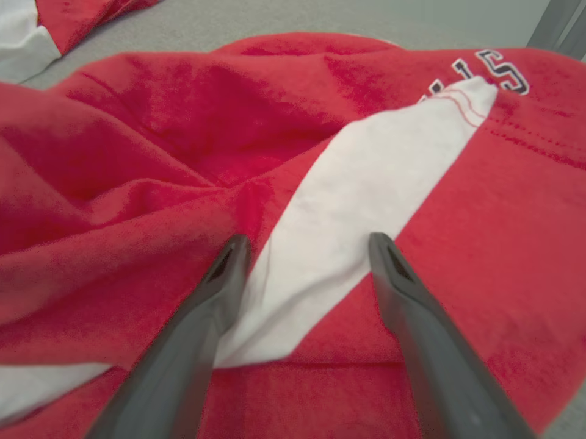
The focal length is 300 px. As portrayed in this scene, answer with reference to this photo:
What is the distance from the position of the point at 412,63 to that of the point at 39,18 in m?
0.305

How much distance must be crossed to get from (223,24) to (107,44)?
10.7 cm

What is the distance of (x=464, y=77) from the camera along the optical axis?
155 millimetres

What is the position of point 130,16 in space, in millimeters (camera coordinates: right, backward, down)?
(-165, -301, -207)

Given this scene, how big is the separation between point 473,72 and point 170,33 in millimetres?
259

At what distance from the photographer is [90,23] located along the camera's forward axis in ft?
0.852

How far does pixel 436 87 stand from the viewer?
0.496ft

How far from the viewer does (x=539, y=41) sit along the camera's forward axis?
0.407 m

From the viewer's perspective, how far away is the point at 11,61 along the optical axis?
222 millimetres

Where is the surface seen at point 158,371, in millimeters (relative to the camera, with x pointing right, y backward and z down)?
(-28, -62, 31)

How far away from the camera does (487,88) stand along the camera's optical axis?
151 mm

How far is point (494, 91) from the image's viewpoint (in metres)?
0.149

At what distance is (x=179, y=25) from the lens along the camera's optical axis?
0.285 meters

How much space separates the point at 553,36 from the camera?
0.394 m

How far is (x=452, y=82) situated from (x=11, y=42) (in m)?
0.317

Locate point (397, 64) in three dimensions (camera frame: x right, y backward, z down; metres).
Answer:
(0.053, -0.152, -0.079)
